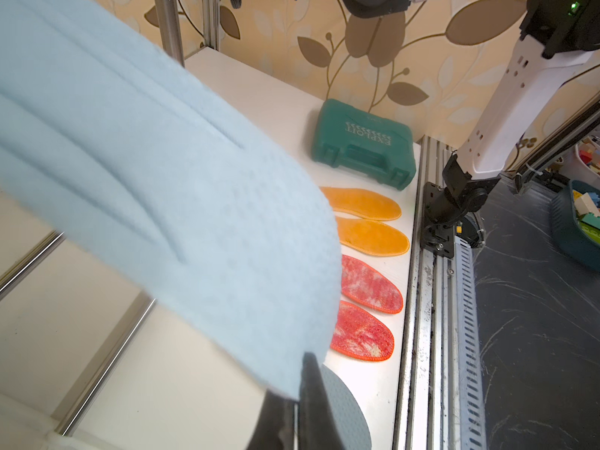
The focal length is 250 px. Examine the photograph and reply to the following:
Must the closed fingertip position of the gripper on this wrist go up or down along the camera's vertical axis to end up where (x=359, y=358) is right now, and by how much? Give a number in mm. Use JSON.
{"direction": "down", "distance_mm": 134}

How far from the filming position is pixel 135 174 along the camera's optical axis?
0.070 meters

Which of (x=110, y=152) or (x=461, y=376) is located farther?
(x=461, y=376)

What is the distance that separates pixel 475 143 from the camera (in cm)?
41.4

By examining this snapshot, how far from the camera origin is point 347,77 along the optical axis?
2.438 ft

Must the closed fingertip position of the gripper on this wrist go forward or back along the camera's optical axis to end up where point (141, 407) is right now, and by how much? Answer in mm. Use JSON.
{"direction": "forward", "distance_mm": 193}

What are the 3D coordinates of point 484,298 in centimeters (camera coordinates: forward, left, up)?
(48.7, -35.5, -13.3)

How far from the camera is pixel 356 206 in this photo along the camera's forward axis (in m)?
0.533

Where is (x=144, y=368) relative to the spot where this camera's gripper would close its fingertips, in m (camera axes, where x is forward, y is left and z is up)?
(0.213, 0.191, -0.116)

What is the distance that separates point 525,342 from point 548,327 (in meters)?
0.078

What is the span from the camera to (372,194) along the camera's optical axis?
0.564m

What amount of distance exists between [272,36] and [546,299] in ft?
2.991

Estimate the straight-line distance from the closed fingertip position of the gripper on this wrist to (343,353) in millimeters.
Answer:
311

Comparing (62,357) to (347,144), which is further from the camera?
(347,144)

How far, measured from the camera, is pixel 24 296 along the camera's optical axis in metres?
0.318

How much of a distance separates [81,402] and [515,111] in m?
0.636

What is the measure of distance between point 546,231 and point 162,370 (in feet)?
2.878

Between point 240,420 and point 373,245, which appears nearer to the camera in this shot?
point 240,420

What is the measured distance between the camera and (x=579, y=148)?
0.796m

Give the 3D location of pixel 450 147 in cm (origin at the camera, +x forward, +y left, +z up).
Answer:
(77.0, -46.0, 22.2)

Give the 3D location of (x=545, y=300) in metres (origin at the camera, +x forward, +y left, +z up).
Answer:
(0.520, -0.501, -0.145)

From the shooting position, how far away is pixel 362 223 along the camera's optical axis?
0.508 metres

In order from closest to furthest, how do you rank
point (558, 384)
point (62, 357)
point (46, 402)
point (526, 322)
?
1. point (46, 402)
2. point (62, 357)
3. point (558, 384)
4. point (526, 322)

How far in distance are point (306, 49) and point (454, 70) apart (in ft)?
1.315

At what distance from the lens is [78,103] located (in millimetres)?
70

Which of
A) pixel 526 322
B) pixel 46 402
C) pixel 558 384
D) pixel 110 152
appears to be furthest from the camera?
pixel 526 322

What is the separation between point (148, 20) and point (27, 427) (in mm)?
715
